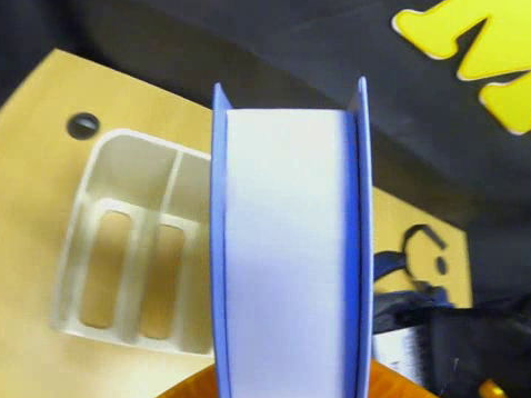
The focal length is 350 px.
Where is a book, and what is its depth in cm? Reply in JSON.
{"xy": [291, 304], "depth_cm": 9.1}
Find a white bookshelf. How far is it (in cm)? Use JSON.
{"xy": [136, 249], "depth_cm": 45.1}
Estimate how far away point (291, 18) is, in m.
0.42
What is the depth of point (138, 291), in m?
0.43
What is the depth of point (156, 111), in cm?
55.9
